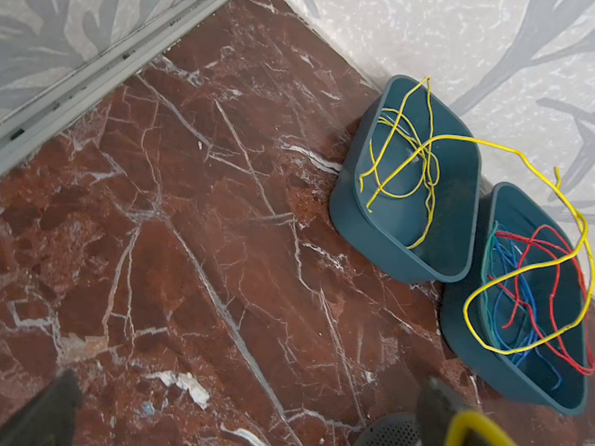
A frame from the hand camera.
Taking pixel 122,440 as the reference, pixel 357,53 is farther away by 32.4 cm.
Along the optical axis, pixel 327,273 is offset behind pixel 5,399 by 18.1 cm.
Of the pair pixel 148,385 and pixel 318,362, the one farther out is pixel 318,362.
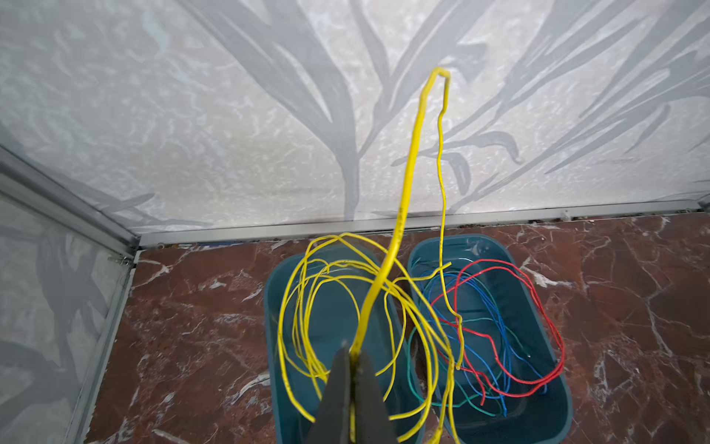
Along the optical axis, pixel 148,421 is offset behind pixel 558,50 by 6.2 cm.
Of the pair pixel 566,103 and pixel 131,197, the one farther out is pixel 131,197.
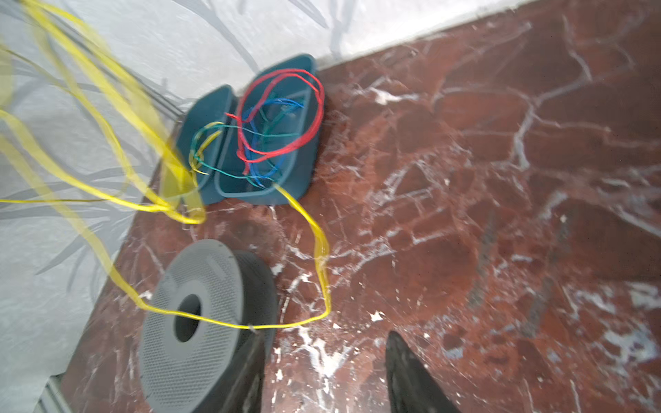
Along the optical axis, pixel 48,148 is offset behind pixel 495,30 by 24.7 cm.
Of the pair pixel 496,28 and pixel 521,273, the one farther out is pixel 496,28.
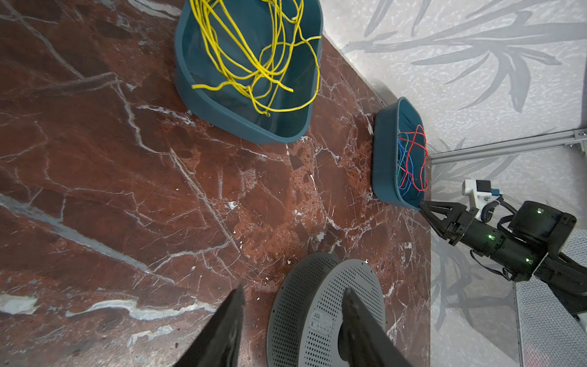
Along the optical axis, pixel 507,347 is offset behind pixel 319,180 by 20.0 cm.
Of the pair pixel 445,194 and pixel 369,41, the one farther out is pixel 445,194.
